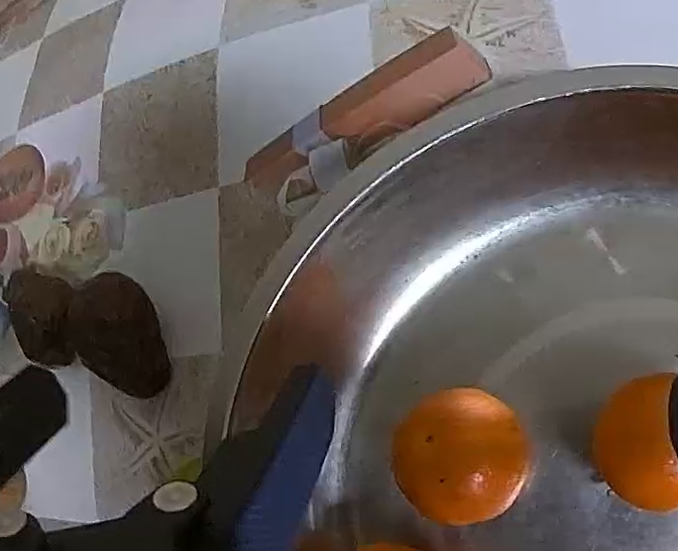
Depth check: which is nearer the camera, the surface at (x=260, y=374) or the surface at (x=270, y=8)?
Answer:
the surface at (x=260, y=374)
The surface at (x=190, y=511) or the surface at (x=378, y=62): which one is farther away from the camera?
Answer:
the surface at (x=378, y=62)
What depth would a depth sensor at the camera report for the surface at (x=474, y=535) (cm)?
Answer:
about 15.8 centimetres
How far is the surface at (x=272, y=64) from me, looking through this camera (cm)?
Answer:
about 22.1 centimetres
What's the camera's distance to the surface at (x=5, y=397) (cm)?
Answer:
about 13.3 centimetres
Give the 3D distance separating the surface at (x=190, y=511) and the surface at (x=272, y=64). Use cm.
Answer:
about 17.9 centimetres
